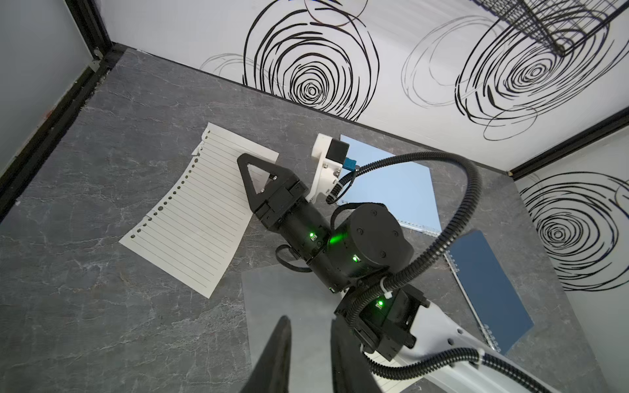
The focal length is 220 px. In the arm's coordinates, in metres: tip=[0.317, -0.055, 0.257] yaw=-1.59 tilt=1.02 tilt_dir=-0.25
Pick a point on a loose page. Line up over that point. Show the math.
Loose page: at (194, 218)
Where the gripper would land: (247, 327)
Error right in the image ≈ -0.099 m
Error up in the image ≈ 0.138 m
Image right, in the arm's axes = (cos(yaw), sin(yaw)) = (cos(-1.59), sin(-1.59)) = (-0.019, -1.000)
Image up, in the arm's axes = (-sin(yaw), cos(yaw)) = (1.000, -0.019)
Move = error right × image right + error up × image up = -0.099 × (-0.019, -1.000) + 0.138 × (1.000, -0.019) = (0.140, 0.096) m
New position = tip + move = (0.317, -0.055) + (0.140, 0.096) = (0.457, 0.041) m
Distance to move = √(0.140² + 0.096²) = 0.170 m
Already lined up (within 0.02 m)? 0.170 ≥ 0.02, so no
